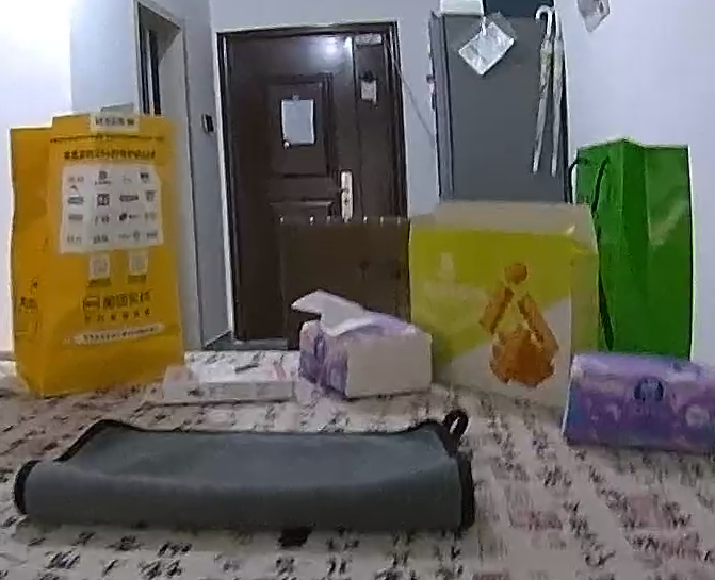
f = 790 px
dist pixel x=197, y=302 to pixel x=172, y=415? Use centimetres. Tell me briefly. Around 415.9 cm, point to point.
Checking: how far is pixel x=281, y=382 from my camera right now? Use centimetres. Tell me briefly. It's about 79.8 cm away.
Work out how far pixel x=41, y=222 is from the camera's viewpoint. Use centimetres. Tell me briefly. Roughly 83.3 cm.
For the log: distance between pixel x=139, y=168 and pixel x=208, y=156? Use centimetres. Tell me briefly. It's about 440.8 cm.
200 cm: is pixel x=208, y=156 farther than that from the camera? yes
